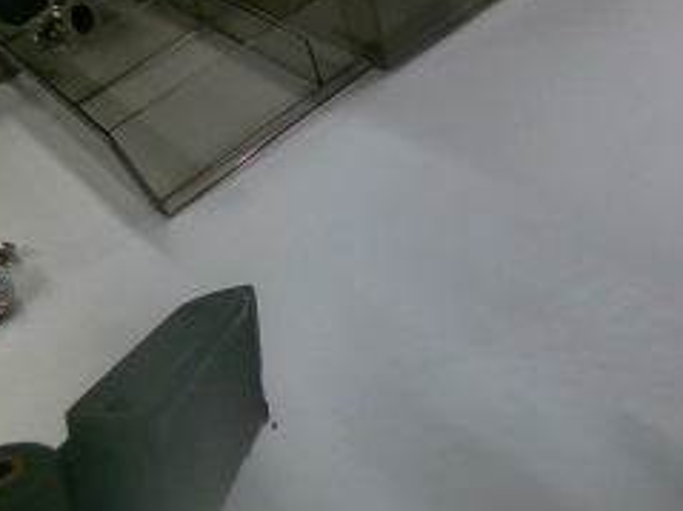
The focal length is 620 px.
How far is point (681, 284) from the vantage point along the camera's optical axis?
132mm

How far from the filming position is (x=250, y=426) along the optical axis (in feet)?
0.307

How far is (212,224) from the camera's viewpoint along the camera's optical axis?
18.1cm

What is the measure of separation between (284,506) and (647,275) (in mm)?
95

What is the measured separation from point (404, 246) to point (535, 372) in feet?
0.159

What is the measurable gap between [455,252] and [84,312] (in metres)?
0.097

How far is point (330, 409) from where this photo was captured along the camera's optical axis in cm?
13.4

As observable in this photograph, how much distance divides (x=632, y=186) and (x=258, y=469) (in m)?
0.115

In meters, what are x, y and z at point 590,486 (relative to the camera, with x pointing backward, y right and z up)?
(-0.110, 0.047, -0.044)

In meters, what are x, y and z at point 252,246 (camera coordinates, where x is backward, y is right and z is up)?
(-0.172, -0.023, 0.002)

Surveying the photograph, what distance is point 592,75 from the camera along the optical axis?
188mm

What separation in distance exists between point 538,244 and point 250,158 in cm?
9.3

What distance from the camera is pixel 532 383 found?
12.6cm

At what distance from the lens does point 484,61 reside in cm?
20.4

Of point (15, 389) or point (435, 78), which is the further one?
point (435, 78)

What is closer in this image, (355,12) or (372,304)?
(372,304)

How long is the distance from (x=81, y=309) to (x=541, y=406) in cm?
11.9

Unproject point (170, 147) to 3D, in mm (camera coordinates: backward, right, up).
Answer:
(-208, -53, 34)

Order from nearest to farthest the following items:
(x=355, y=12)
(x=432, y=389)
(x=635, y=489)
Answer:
(x=635, y=489)
(x=432, y=389)
(x=355, y=12)

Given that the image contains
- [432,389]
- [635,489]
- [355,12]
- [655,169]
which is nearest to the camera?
[635,489]

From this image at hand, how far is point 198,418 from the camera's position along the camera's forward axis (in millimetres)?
76

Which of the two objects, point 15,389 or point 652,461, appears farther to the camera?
point 15,389

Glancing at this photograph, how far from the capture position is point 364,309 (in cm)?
15.0
